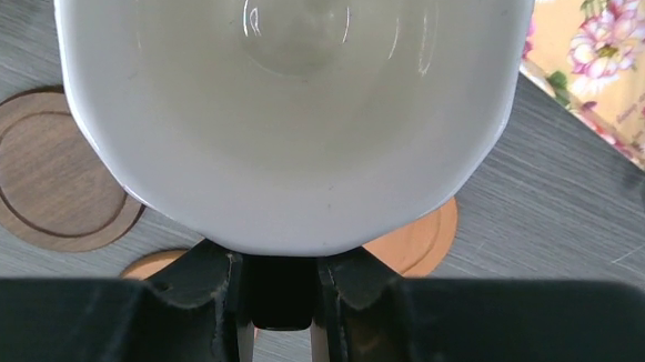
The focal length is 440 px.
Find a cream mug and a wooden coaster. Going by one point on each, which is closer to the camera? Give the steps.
Cream mug: pixel (358, 72), depth ≈ 9.9 cm
Wooden coaster: pixel (41, 181), depth ≈ 22.4 cm
Compare the depths: 9.9 < 22.4
Closer: cream mug
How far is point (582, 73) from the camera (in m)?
0.22
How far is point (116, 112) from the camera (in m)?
0.08
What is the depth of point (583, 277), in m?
0.26
